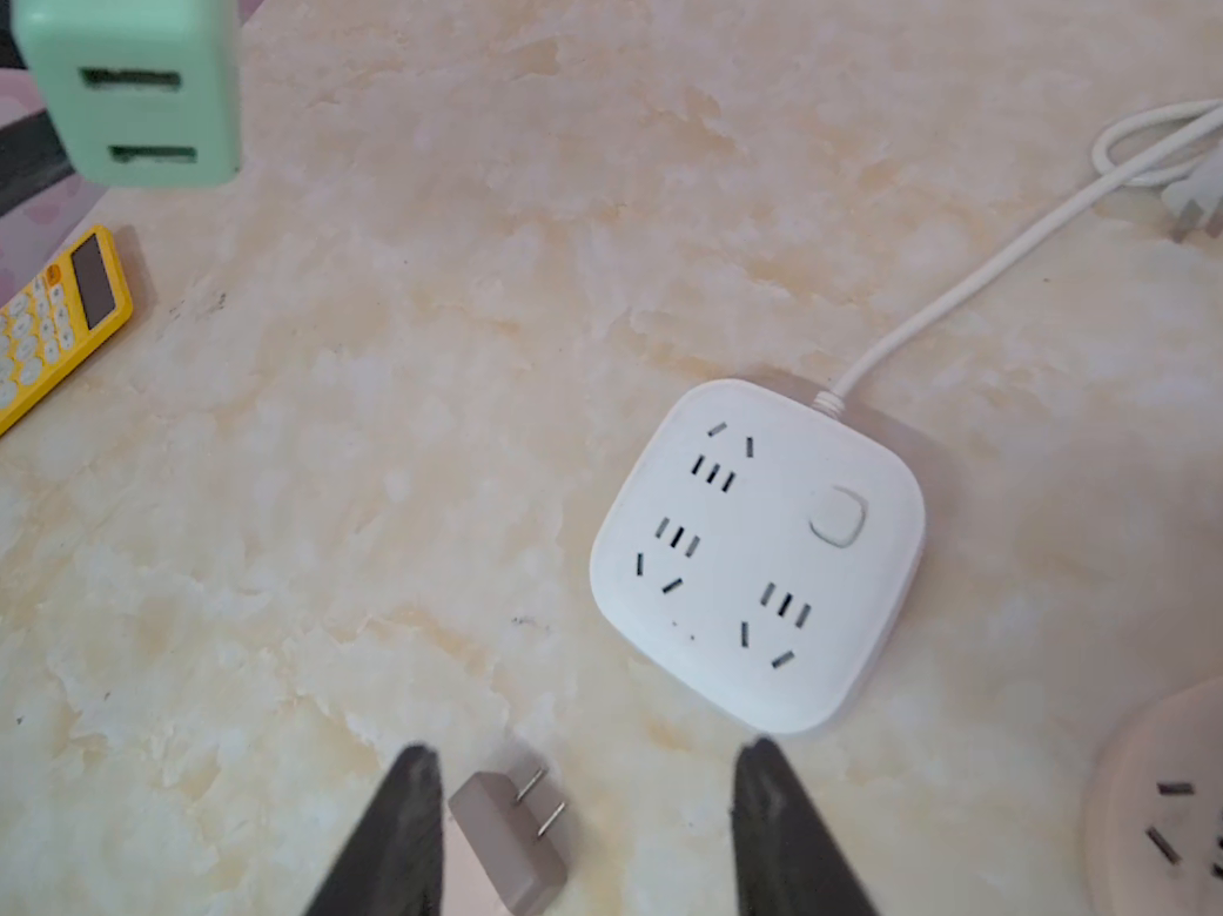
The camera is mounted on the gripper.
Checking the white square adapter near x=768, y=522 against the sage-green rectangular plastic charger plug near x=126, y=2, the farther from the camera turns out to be the white square adapter.
